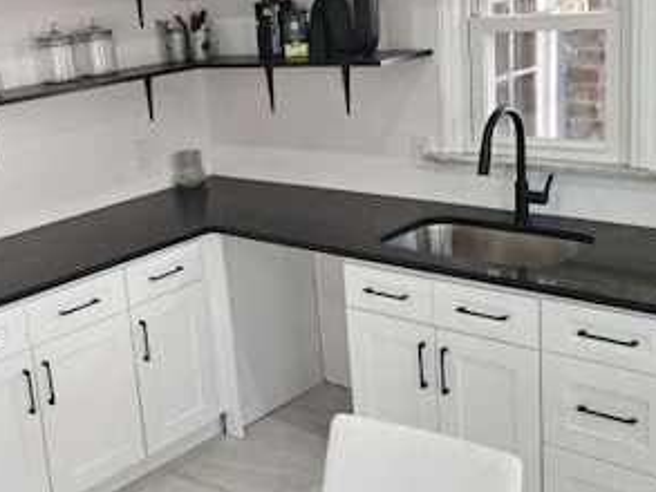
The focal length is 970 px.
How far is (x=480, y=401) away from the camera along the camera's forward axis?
296 centimetres

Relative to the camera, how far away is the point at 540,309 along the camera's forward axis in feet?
9.05

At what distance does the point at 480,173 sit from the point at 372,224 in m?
0.45

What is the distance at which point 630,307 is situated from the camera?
258cm

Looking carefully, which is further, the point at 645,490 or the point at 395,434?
the point at 645,490

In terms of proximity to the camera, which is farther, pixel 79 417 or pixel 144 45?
pixel 144 45

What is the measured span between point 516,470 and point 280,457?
1964 millimetres

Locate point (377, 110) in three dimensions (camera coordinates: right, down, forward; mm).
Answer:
(177, -506, 3657)

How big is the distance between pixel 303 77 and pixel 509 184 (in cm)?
94

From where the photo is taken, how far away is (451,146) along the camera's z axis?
3494 mm

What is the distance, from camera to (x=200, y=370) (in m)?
3.55

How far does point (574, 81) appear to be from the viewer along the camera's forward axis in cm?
322

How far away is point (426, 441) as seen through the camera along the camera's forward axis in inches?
71.6

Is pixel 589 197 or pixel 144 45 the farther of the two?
pixel 144 45

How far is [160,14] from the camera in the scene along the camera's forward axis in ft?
12.9

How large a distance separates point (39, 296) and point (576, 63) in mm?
1851

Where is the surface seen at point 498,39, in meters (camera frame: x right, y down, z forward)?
(0.56, -0.70, 3.35)

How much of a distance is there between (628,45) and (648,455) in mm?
1196

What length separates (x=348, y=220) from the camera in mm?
3429

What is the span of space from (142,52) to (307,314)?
1.27 meters

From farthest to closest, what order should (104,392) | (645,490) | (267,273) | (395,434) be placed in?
(267,273), (104,392), (645,490), (395,434)

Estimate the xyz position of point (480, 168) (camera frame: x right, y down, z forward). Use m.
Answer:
(0.46, -0.24, 3.07)

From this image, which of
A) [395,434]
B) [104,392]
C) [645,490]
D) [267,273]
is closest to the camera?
[395,434]
